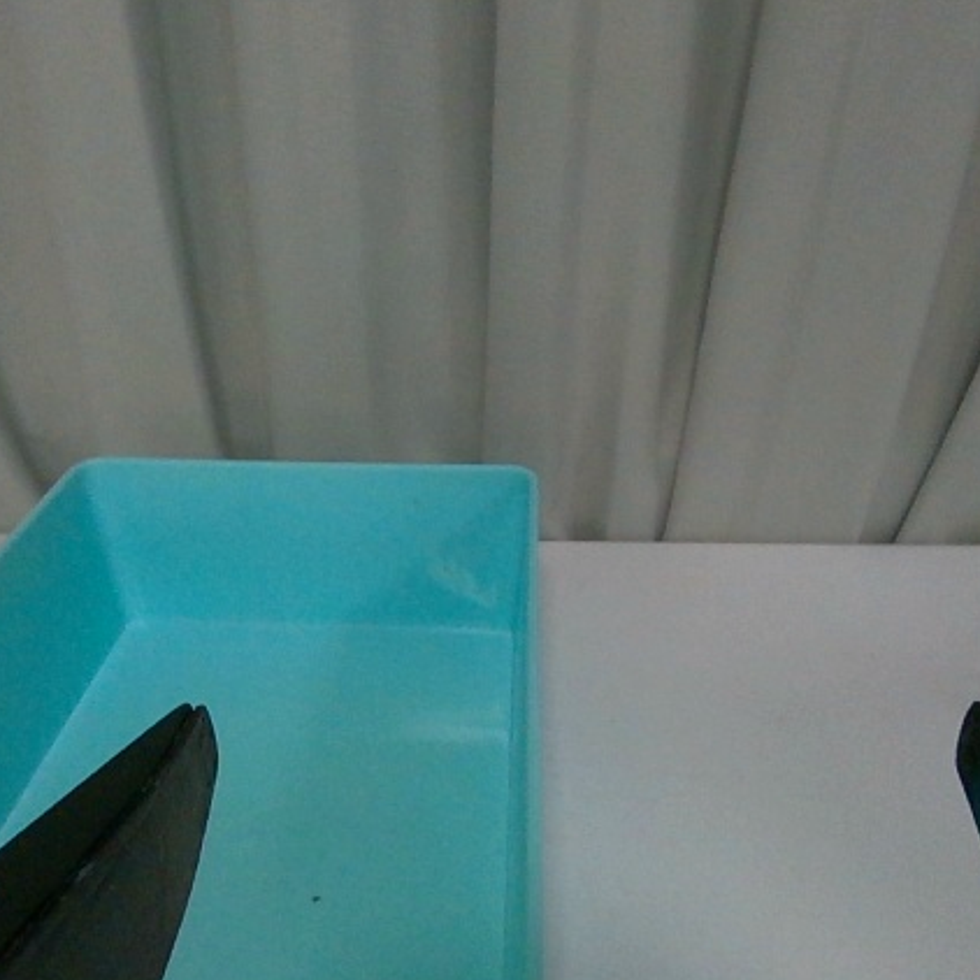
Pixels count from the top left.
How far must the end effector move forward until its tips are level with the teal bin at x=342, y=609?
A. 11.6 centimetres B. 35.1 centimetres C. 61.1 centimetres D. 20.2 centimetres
B.
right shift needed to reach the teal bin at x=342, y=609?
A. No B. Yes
A.
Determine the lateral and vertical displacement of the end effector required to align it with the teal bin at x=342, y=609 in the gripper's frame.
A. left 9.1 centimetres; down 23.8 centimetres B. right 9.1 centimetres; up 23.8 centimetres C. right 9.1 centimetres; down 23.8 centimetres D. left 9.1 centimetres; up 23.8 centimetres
A.
